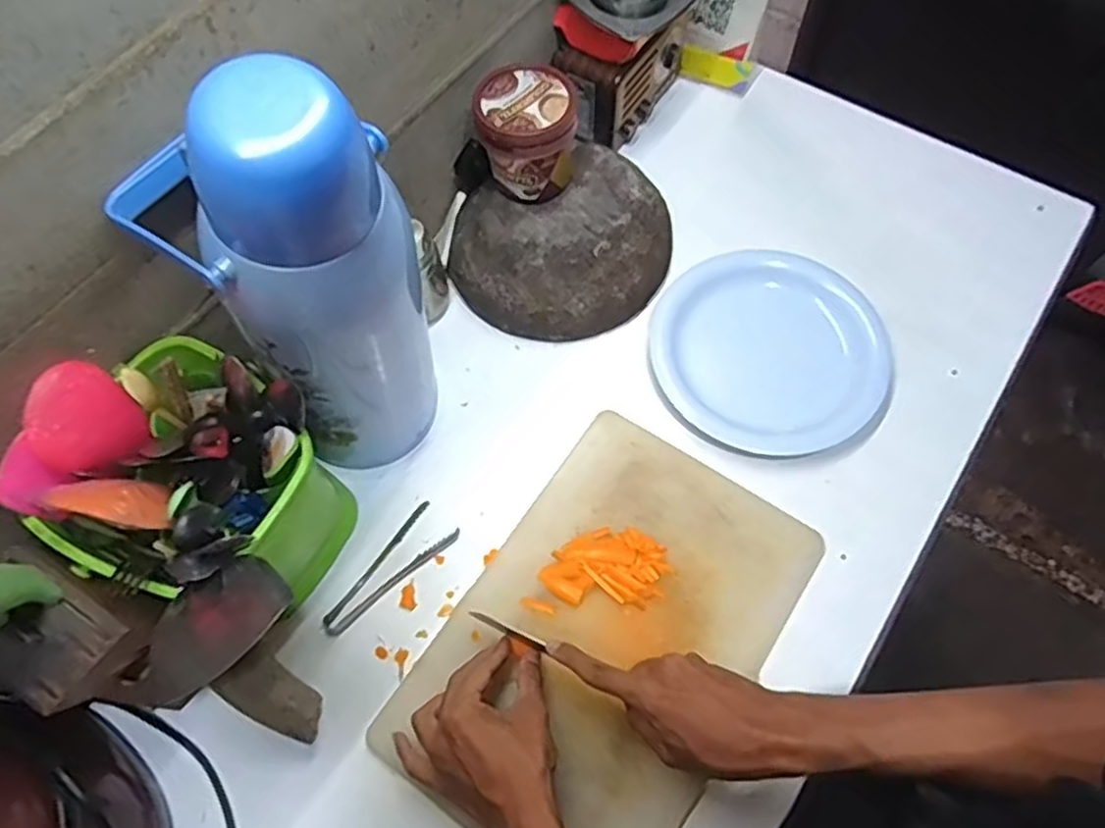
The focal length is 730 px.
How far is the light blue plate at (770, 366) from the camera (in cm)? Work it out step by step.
Opposite edges: (647, 353), (893, 353)
Physical size ≈ 23.6 cm
Size in the image = 893 - 647 = 246 px
Distance from the camera = focal length * physical size / size in the image = 730 * 23.6 / 246 = 70.0 cm
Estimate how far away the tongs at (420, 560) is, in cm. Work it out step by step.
Opposite edges: (428, 503), (323, 627)
Physical size ≈ 14.1 cm
Size in the image = sqrt((428 - 323)^2 + (627 - 503)^2) = 162 px
Distance from the camera = focal length * physical size / size in the image = 730 * 14.1 / 162 = 63.5 cm
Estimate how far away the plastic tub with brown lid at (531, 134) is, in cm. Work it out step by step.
Opposite edges: (524, 65), (524, 201)
Physical size ≈ 13.0 cm
Size in the image = 201 - 65 = 136 px
Distance from the camera = focal length * physical size / size in the image = 730 * 13.0 / 136 = 69.8 cm
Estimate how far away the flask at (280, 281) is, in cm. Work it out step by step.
Opposite edges: (187, 106), (436, 394)
Physical size ≈ 27.5 cm
Size in the image = sqrt((436 - 187)^2 + (394 - 106)^2) = 381 px
Distance from the camera = focal length * physical size / size in the image = 730 * 27.5 / 381 = 52.7 cm
